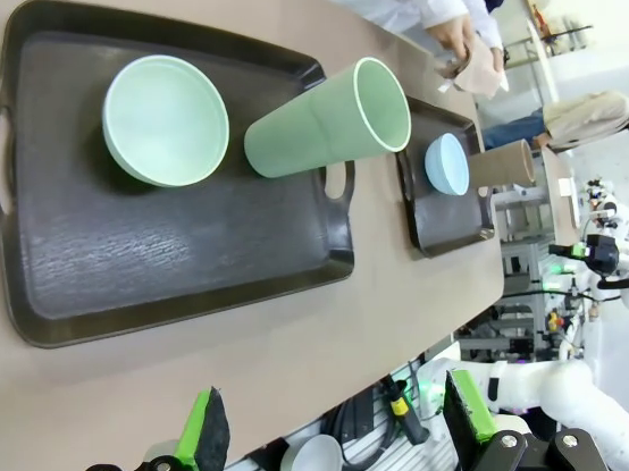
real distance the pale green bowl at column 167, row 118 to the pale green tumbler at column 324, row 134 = 14.6 centimeters
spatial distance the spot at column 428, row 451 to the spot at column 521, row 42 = 383.1 centimeters
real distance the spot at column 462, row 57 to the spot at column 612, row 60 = 366.2 centimeters
